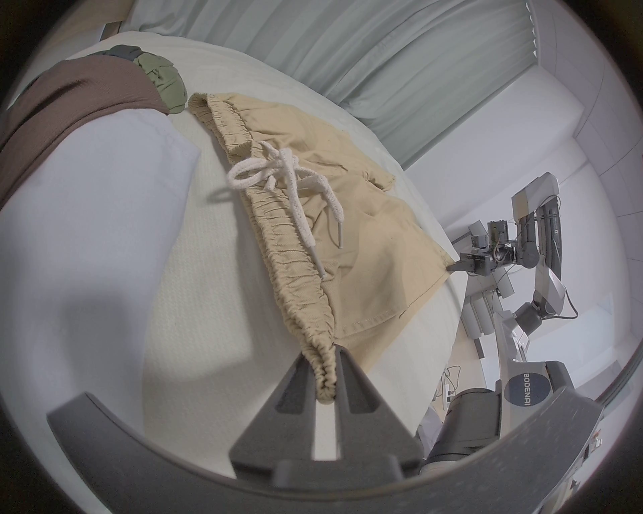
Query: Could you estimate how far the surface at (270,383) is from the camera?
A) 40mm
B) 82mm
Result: B
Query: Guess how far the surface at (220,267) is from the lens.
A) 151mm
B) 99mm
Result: B
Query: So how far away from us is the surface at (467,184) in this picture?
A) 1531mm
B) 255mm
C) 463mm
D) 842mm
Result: A
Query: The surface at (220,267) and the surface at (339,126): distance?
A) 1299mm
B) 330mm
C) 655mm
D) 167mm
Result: C
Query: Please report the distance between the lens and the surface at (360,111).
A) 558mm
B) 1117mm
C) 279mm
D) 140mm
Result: B
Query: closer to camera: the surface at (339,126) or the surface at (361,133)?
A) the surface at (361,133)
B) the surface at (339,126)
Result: B
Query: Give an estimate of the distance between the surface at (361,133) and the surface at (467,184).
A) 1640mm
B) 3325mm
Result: A
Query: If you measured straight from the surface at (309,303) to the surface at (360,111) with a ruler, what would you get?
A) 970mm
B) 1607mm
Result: B
